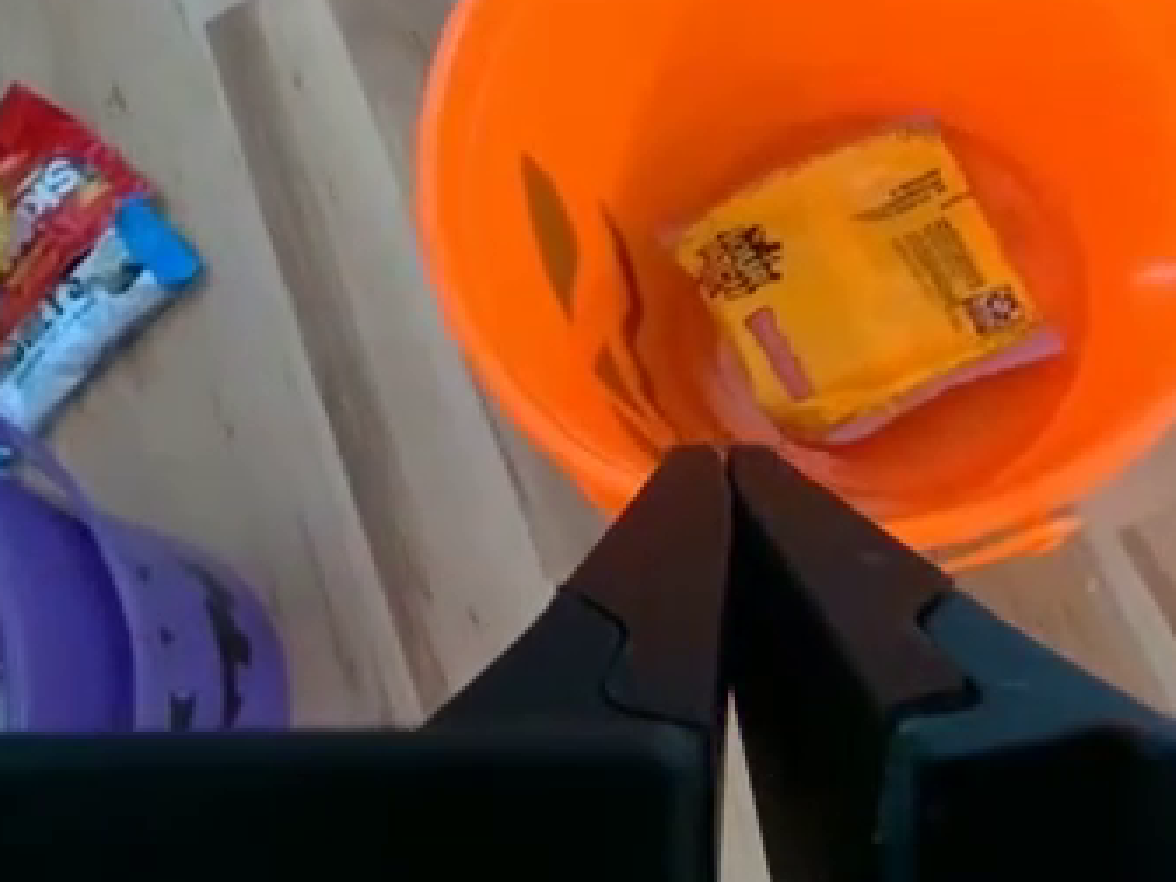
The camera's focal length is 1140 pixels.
[request] What is the true 3D distance from the yellow candy located at (862,281) to the orange cup located at (890,124) (cm)? Number only.
[reply] 5
[request] Do you know how wide the yellow candy is (cm)? Number only.
[reply] 8
